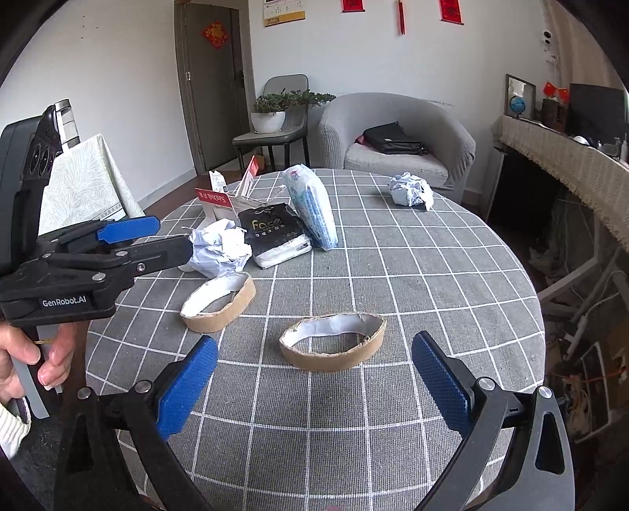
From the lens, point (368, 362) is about 14.1 centimeters away.
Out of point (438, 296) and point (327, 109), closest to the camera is point (438, 296).
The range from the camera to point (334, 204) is 30.6 centimeters.
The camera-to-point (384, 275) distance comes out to 20.0 centimeters.
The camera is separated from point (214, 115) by 205.6 centimeters.
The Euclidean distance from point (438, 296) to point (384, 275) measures 5.0 centimeters.
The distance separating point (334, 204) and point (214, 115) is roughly 255.7 centimeters.
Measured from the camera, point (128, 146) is 136.8 centimeters away.
